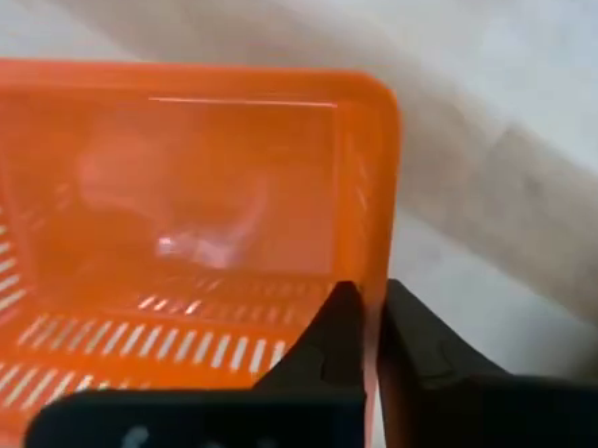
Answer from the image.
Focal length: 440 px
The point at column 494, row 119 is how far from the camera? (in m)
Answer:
The distance between the lens and the point at column 494, row 119 is 0.135 m.
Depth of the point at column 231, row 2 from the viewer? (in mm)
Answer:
From the lens, the point at column 231, row 2 is about 133 mm away.
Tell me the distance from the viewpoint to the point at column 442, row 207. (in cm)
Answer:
Relative to the camera, the point at column 442, row 207 sits at a depth of 14.9 cm.
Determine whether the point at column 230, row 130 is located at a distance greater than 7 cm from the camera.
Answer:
yes
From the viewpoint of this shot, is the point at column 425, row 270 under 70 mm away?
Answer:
no
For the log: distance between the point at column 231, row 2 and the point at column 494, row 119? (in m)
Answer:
The real-world distance between the point at column 231, row 2 and the point at column 494, row 119 is approximately 0.090 m.
